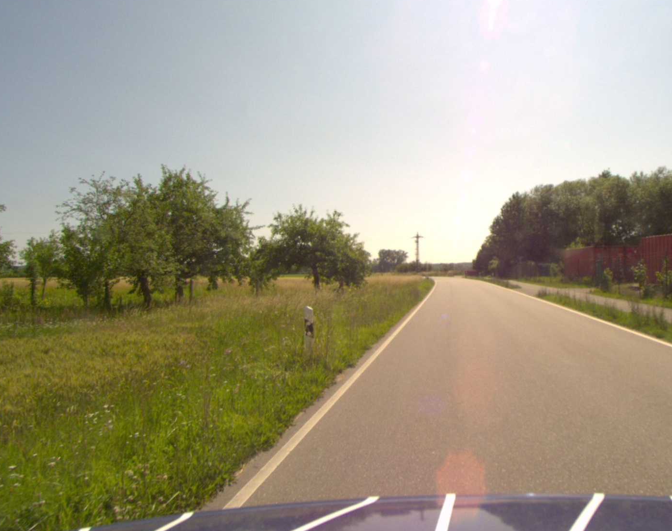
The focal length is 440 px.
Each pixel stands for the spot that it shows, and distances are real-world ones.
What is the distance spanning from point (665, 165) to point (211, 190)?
185ft

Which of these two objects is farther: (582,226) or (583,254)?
(582,226)

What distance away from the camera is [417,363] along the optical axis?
7.88 meters

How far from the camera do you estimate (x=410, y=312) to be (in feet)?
57.5

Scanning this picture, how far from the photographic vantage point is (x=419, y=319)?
1475 centimetres

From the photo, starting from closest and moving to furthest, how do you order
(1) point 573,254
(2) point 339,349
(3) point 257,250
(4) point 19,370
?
(4) point 19,370, (2) point 339,349, (3) point 257,250, (1) point 573,254

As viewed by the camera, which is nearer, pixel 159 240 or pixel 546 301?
pixel 546 301

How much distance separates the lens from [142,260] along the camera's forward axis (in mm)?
20491

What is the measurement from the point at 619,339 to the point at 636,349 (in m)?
1.22

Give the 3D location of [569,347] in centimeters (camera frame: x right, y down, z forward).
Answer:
(483, 172, 816)

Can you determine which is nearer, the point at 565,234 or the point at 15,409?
the point at 15,409

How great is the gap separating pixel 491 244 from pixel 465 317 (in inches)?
2081

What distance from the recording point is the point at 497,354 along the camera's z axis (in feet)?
26.6

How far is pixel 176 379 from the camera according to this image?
6.87m

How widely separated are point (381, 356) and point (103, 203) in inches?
655

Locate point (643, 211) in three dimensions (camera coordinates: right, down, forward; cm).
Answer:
(4311, -781, 5311)

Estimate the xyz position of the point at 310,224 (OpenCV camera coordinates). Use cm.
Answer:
(-105, -231, 2613)

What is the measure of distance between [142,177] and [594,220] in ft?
184

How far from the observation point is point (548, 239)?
61.4m

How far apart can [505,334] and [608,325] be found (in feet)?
11.3

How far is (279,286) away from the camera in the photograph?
30434 mm

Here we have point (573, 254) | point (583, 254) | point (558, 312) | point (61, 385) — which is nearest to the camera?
point (61, 385)

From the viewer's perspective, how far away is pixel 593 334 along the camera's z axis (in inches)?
376
